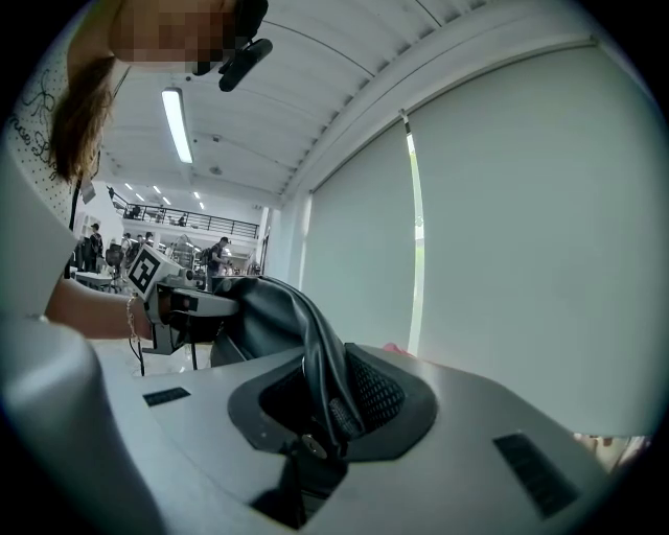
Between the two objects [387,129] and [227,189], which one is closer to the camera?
[387,129]

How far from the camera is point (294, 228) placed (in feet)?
7.405

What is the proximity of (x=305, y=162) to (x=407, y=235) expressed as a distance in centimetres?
188.9

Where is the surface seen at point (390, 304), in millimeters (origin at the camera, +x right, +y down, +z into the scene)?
(355, 248, 965)

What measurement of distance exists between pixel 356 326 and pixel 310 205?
6.367 feet

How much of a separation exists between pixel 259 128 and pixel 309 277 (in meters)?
2.010

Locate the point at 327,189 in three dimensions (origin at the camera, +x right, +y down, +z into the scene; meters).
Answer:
(-0.095, -1.001, 1.954)

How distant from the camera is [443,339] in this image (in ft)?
2.150

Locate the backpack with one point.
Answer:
(325, 367)

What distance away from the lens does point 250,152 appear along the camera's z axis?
72.22 inches

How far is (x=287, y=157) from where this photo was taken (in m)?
2.012

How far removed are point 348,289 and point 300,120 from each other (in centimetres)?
193.8

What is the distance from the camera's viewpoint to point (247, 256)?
4561 millimetres

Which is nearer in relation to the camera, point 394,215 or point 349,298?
point 394,215

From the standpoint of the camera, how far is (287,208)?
8.945 feet

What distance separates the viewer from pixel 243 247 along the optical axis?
451.5 centimetres

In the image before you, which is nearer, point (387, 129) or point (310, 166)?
point (387, 129)

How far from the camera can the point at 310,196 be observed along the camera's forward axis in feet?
7.877
